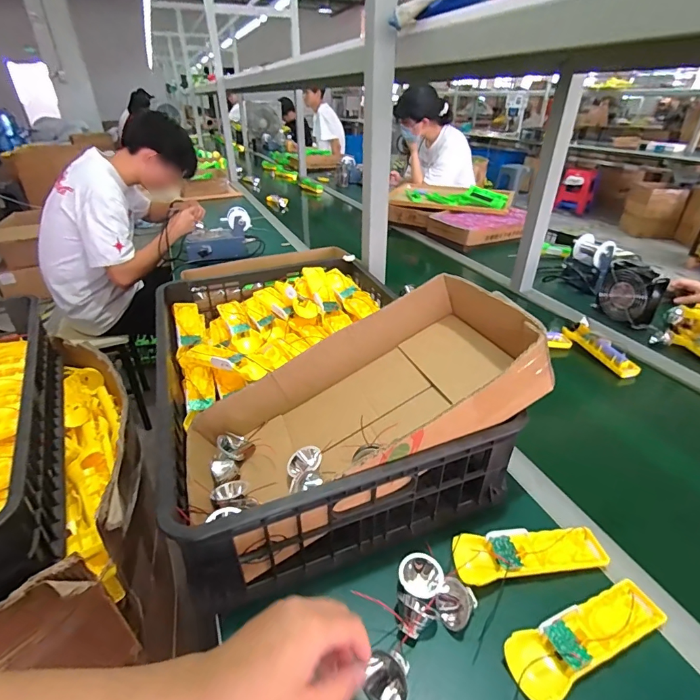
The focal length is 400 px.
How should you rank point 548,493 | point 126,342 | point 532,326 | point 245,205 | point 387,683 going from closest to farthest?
point 387,683
point 532,326
point 548,493
point 126,342
point 245,205

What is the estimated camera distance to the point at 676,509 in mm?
1178

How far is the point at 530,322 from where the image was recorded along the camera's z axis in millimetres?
432

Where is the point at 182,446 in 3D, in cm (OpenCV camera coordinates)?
(-21.4, 12.4, 51.7)

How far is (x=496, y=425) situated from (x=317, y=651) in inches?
10.94

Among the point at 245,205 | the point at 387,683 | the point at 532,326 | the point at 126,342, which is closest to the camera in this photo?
the point at 387,683

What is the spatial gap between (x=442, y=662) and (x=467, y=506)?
0.167 m

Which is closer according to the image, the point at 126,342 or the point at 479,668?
the point at 479,668

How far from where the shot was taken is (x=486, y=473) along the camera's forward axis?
0.483 meters

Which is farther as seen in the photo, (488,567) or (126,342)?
(126,342)

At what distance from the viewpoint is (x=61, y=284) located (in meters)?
1.271

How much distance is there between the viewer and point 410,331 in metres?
0.600

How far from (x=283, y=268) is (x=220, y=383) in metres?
0.349

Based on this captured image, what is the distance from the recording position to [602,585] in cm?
42.9

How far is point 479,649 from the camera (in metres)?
0.385

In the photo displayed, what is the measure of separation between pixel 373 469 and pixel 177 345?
45.7 centimetres

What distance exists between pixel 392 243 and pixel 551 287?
733 millimetres

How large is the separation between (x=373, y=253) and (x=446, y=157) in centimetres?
139.2

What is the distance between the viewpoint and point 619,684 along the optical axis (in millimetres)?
354

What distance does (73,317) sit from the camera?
4.314ft

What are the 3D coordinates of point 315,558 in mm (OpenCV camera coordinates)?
(-38, 231, 447)

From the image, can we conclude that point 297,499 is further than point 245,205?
No

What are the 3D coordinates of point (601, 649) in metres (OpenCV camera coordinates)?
(0.230, 0.274, 0.369)
